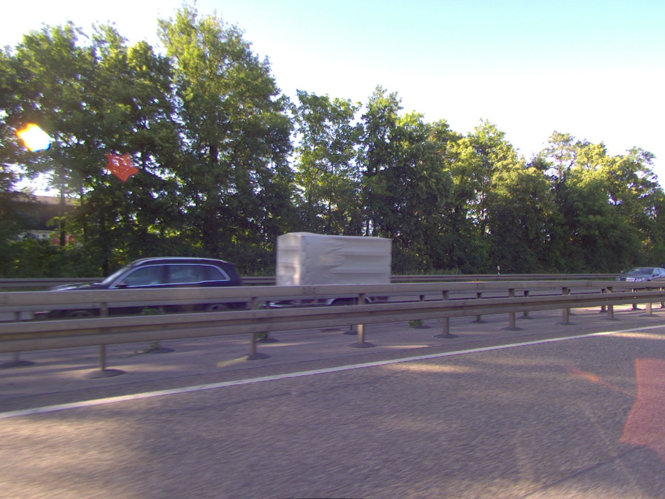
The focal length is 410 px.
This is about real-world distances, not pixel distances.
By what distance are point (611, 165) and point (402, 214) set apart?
1034 inches

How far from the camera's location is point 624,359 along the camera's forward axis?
20.0 ft

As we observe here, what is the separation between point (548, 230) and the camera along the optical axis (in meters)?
36.4

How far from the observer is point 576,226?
36117mm

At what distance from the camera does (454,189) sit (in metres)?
32.5

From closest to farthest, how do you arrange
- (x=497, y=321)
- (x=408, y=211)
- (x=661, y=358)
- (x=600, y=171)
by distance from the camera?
(x=661, y=358)
(x=497, y=321)
(x=408, y=211)
(x=600, y=171)

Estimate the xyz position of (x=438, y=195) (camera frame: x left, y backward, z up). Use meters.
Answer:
(-6.99, -27.13, 3.41)

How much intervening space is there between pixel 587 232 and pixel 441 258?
1499cm

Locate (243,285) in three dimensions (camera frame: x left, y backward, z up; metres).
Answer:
(1.32, -6.07, -0.51)

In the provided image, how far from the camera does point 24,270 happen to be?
18.1 m

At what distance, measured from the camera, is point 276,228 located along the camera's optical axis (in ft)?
79.7

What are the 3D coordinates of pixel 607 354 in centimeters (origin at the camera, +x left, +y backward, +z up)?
(-427, -642, -156)

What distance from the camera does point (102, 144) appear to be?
59.8 ft

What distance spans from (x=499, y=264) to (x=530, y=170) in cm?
755

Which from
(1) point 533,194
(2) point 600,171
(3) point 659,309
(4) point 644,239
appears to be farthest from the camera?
(4) point 644,239

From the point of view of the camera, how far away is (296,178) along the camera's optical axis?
29.4m

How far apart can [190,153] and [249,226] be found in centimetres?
509

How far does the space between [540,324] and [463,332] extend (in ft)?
7.78

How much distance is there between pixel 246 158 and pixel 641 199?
42650mm

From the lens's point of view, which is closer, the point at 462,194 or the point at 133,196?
the point at 133,196

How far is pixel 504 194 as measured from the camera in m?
33.8

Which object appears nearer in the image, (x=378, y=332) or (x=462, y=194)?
(x=378, y=332)
